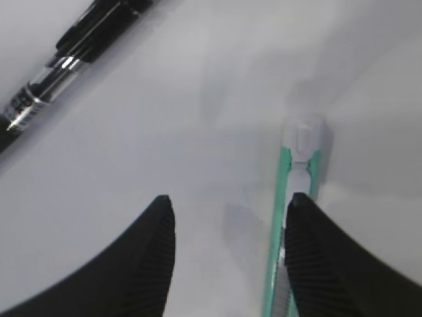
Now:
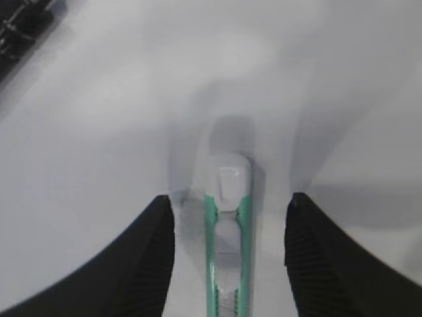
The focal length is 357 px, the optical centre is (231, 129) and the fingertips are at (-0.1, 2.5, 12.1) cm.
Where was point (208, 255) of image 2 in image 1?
[276, 205]
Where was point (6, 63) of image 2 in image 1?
[129, 18]
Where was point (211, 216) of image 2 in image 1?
[285, 165]
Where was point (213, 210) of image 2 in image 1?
[288, 160]
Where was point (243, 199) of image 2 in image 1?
[315, 153]
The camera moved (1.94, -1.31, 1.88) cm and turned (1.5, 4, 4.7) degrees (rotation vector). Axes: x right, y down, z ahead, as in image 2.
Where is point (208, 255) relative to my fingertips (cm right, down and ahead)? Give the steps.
Match in image 1: (276, 205)
Lens distortion: small
Corrected for the turn = (276, 205) rotated by (-1.5, -4, -4.7) degrees = (258, 211)
Shift in x = 258 - 208 = 50 px
Pixels from centre = 258 - 231 = 27 px
Depth = (focal length × move right - pixels from centre × move ahead) / shift = (357 × 1.94 - 27 × 1.88) / 50 = (692.58 - 50.76) / 50 = 641.82 / 50 = 12.8 cm
Right of the camera = (x - centre x) × depth / focal length = (208 - 231) × 12.8 / 357 = -0.8 cm
Down from the camera = (y - centre y) × depth / focal length = (255 - 129) × 12.8 / 357 = 4.5 cm
Offset = (right, down, depth) - fingertips = (-0.8, 4.5, 12.8) - (-0.1, 2.5, 12.1) = (-0.7, 2.0, 0.7) cm
Between the fingers? no
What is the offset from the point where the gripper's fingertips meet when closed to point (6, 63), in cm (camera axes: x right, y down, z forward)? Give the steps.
Match in image 1: (129, 18)
Lens distortion: small
Corrected for the turn = (129, 18) rotated by (-1.5, -4, -4.7) degrees = (94, 36)
Shift in x = 94 - 6 = 88 px
Pixels from centre = 94 - 231 = -137 px
Depth = (focal length × move right - pixels from centre × move ahead) / shift = (357 × 1.94 - (-137) × 1.88) / 88 = (692.58 - (-257.56)) / 88 = 950.14 / 88 = 10.8 cm
Right of the camera = (x - centre x) × depth / focal length = (6 - 231) × 10.8 / 357 = -6.8 cm
Down from the camera = (y - centre y) × depth / focal length = (63 - 129) × 10.8 / 357 = -2.0 cm
Offset = (right, down, depth) - fingertips = (-6.8, -2.0, 10.8) - (-0.1, 2.5, 12.1) = (-6.7, -4.5, -1.3) cm
Between the fingers? no
